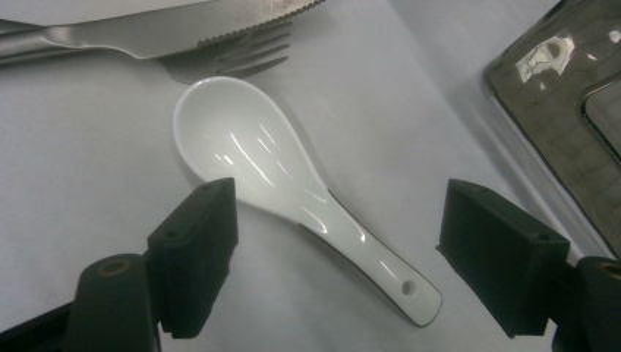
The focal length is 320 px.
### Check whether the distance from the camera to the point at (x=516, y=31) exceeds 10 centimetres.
yes

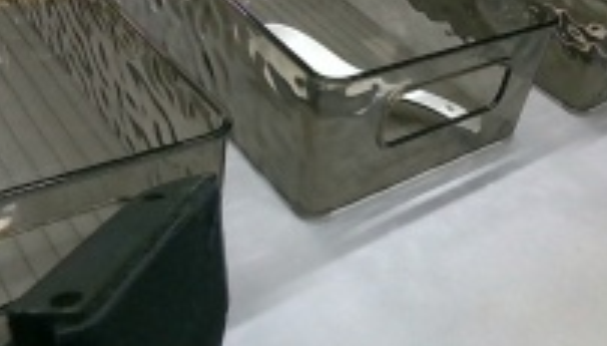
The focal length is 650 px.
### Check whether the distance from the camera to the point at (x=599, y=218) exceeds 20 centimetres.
yes

